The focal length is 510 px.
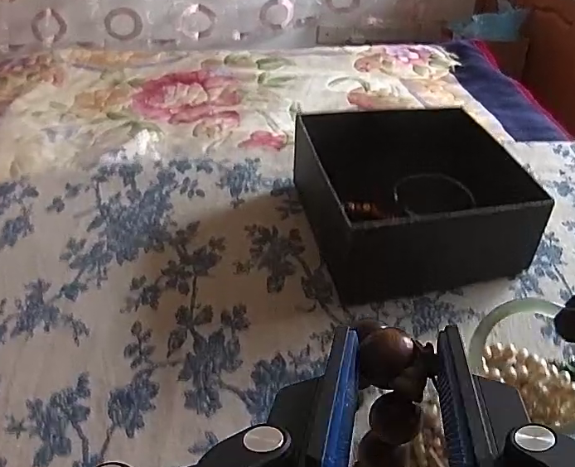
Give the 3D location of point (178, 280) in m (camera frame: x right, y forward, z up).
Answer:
(-0.065, 0.298, -0.028)

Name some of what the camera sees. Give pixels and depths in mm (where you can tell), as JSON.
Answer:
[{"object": "wooden bead bracelet", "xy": [379, 426]}, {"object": "bed", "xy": [85, 248], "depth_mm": 319}]

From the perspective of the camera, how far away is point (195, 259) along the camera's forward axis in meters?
0.313

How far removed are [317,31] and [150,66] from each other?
1.039 metres

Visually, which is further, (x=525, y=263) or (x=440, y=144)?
(x=440, y=144)

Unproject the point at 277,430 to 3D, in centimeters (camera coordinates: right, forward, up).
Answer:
(-0.3, 7.9, -3.2)

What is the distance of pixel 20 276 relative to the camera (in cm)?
29.7

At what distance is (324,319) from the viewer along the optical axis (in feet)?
0.905

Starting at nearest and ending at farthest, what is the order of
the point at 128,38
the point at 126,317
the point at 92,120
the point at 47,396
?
the point at 47,396, the point at 126,317, the point at 92,120, the point at 128,38

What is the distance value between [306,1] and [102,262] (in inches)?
78.59

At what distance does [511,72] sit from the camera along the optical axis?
6.011 feet

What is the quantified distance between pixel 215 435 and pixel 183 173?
0.217 metres

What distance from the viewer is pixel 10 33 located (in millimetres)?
1833

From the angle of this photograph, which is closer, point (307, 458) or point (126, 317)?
point (307, 458)

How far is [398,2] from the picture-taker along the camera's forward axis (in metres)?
2.052

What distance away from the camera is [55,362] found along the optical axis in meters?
0.248

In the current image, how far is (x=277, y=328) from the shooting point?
0.890 feet

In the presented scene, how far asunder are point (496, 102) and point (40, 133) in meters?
1.104
